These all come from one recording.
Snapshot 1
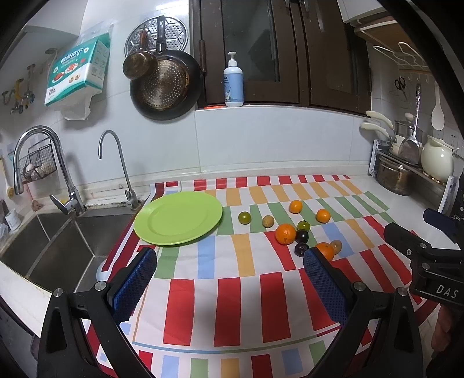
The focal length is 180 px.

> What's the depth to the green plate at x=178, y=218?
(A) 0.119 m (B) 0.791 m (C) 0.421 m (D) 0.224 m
C
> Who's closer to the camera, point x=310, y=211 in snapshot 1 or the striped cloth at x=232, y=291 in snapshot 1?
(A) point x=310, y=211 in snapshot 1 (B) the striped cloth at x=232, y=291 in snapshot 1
B
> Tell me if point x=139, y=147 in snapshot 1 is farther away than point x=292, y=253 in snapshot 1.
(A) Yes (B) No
A
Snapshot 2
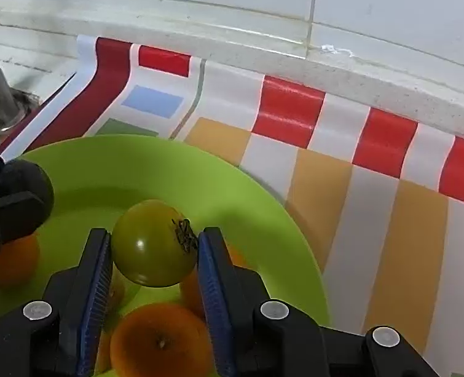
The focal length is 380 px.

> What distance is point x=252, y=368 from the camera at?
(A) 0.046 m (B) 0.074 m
B
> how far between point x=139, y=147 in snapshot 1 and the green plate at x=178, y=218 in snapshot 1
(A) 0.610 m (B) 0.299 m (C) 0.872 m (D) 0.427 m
B
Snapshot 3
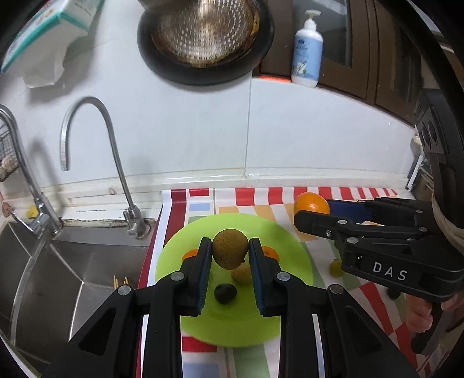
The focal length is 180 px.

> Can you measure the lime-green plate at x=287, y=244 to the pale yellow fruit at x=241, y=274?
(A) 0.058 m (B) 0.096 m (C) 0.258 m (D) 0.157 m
B
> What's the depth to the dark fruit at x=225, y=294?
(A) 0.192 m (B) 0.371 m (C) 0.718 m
A
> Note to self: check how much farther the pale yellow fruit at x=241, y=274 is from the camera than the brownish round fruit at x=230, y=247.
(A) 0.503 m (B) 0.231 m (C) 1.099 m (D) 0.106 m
D
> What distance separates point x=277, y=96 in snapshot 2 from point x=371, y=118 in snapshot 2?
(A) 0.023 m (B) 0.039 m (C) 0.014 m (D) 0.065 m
D
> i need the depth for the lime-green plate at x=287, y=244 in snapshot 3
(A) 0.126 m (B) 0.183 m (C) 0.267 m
C
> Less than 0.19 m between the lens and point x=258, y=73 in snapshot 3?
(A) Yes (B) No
B
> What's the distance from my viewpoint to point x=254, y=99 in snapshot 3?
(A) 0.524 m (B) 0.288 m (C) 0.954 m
B
